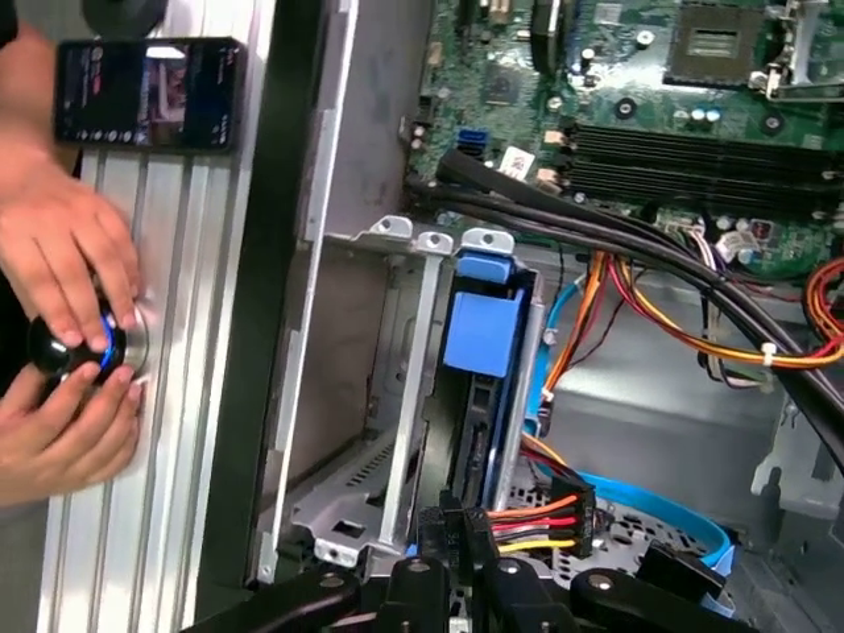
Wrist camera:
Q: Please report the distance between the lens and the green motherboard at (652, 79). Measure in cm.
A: Approx. 28.7 cm
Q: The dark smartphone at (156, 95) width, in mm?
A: Approx. 77 mm
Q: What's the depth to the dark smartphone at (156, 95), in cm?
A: Approx. 37.3 cm
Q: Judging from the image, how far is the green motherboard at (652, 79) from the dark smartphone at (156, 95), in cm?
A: Approx. 33.2 cm
